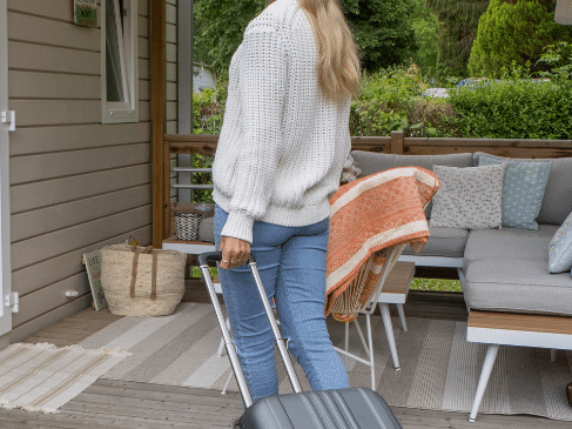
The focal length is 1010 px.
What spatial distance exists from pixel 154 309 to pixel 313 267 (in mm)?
3299

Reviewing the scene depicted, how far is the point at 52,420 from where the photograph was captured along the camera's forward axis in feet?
12.3

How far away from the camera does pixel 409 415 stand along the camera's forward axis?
398 centimetres

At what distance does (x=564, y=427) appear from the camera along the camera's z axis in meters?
3.91

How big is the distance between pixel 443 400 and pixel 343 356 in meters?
0.65

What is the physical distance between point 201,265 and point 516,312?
80.6 inches

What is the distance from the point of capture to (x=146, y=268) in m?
5.71

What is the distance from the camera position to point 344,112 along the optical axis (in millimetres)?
2541

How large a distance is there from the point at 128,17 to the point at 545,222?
292cm

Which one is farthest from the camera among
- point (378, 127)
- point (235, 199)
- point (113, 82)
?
point (378, 127)

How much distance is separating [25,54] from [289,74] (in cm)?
294

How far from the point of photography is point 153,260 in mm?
5744

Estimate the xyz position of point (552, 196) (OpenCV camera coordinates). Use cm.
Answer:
(158, -11, 626)

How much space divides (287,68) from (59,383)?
234cm

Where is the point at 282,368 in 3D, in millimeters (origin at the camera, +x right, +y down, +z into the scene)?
(-21, 686, 4560)

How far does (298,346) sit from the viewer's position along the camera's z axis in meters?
2.52

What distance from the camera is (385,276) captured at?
3.96 m

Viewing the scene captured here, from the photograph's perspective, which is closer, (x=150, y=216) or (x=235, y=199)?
(x=235, y=199)

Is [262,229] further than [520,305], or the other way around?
[520,305]

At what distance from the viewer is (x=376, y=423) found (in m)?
1.99

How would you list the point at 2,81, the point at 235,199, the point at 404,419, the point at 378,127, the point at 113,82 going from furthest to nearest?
the point at 378,127 > the point at 113,82 > the point at 2,81 > the point at 404,419 > the point at 235,199

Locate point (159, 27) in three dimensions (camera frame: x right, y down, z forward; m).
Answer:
(-0.86, -1.27, 6.74)
